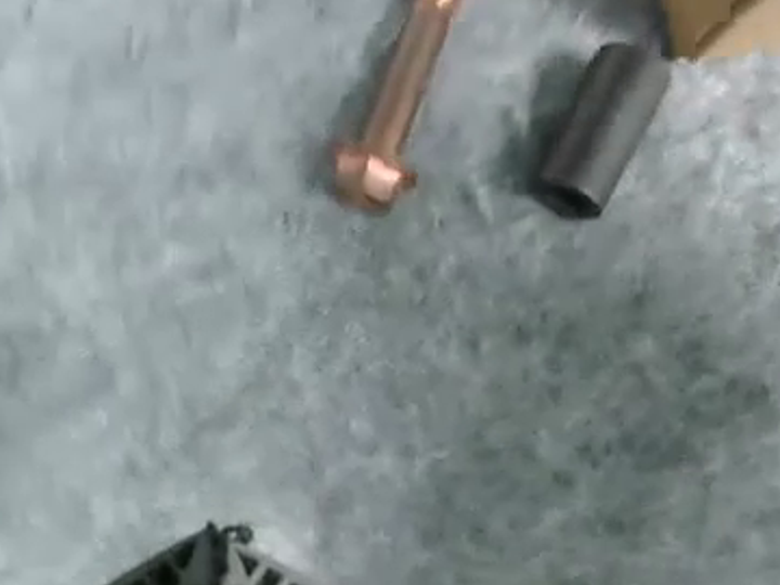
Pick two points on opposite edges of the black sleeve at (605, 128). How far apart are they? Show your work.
Physical size ≈ 1.5 cm
Edge pixels: (571, 111), (637, 144)
Size in the image = √((637 - 571)² + (144 - 111)²) = 74 px
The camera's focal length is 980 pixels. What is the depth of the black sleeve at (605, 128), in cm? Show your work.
Distance = focal length · physical size / size in the image = 980 · 1.5 / 74 = 19.9 cm
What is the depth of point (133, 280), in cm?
22.2
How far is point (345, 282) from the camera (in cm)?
21.9
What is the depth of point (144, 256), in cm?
22.2
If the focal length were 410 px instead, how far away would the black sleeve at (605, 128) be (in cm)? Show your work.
Distance = focal length · physical size / size in the image = 410 · 1.5 / 74 = 8.3 cm
